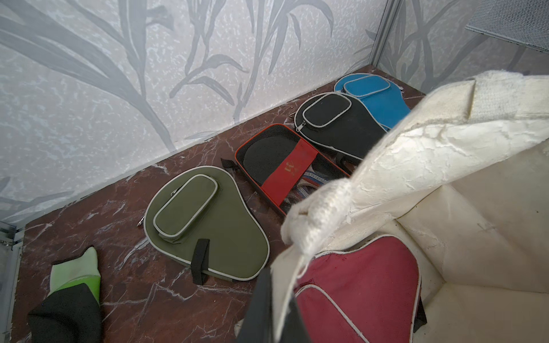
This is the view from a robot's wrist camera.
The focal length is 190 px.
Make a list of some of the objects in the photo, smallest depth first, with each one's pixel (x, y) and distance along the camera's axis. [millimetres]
1. olive green paddle case: [206, 202], 411 mm
2. black and red case: [283, 167], 445 mm

